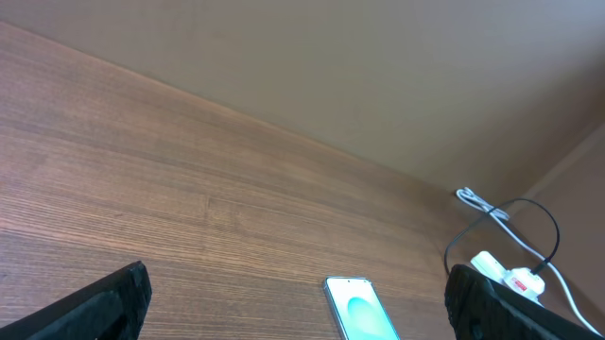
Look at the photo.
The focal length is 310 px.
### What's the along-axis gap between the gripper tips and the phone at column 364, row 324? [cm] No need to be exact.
15

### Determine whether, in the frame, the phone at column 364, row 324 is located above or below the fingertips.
below

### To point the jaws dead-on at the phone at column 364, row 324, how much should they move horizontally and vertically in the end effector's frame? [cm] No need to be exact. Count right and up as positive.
+7, -21

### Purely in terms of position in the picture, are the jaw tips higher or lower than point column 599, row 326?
higher

